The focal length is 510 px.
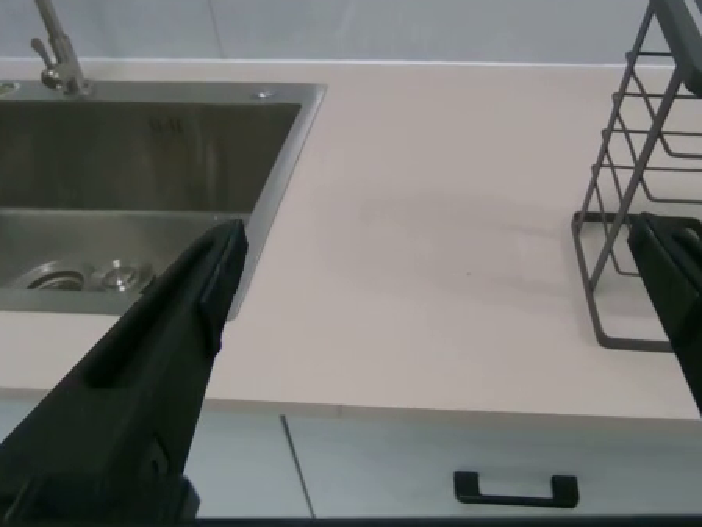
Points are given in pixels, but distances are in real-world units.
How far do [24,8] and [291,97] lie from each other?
42.2 cm

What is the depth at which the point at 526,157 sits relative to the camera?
1.645 ft

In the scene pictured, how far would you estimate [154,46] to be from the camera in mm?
757

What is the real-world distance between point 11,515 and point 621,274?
39.2 cm

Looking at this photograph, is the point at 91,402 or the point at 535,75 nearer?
the point at 91,402

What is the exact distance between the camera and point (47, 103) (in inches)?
26.64

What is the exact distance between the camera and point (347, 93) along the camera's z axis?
634mm

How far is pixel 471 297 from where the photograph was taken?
1.206 feet

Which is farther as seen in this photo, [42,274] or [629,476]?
[42,274]

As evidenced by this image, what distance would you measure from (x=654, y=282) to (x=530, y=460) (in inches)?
11.41

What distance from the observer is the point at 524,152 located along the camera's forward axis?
0.51m

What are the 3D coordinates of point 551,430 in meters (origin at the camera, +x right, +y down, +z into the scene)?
(0.133, 0.111, 0.324)

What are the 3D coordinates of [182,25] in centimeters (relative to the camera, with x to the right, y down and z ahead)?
(-23.2, -33.1, 73.2)

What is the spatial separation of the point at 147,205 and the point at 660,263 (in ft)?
2.37

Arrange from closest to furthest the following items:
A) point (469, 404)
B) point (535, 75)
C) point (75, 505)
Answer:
1. point (75, 505)
2. point (469, 404)
3. point (535, 75)

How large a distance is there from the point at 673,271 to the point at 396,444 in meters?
0.29

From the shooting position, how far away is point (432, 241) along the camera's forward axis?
417 millimetres

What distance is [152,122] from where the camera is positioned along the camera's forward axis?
0.67 metres

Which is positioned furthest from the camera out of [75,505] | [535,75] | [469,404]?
[535,75]

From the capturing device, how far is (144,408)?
0.263 ft

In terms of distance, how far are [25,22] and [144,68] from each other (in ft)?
0.59

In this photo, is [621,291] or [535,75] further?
[535,75]

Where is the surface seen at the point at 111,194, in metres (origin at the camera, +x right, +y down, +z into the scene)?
(-0.326, -0.095, 0.735)
